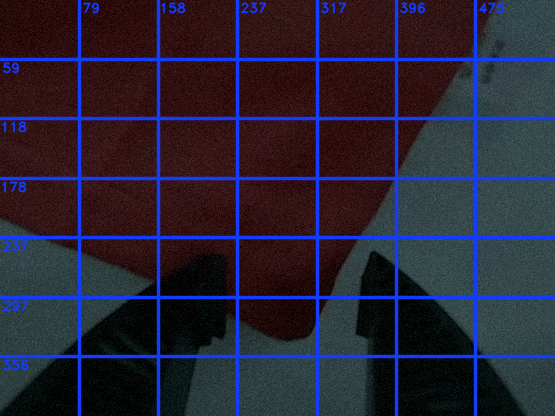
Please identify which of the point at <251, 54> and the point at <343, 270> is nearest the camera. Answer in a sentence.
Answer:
The closer one is the point at <251, 54>.
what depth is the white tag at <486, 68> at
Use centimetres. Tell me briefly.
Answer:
Around 12.7cm.
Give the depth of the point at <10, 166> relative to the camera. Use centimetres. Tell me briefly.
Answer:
Close to 13.2cm.
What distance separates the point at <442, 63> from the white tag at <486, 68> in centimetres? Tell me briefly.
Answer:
Approximately 1.0cm.
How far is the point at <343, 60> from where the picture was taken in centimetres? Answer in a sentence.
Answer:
It's about 12.5cm away.
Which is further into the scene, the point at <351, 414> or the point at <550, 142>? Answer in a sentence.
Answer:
That's the point at <351, 414>.
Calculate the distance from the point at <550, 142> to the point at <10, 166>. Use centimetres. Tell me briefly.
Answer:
Around 12.6cm, point to point.
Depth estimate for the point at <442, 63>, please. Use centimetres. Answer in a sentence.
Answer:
The depth is 12.7cm.
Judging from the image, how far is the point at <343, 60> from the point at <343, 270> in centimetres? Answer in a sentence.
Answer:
I'd say 5.4cm.
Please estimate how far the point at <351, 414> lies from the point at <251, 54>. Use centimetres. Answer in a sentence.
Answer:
It's about 10.7cm.
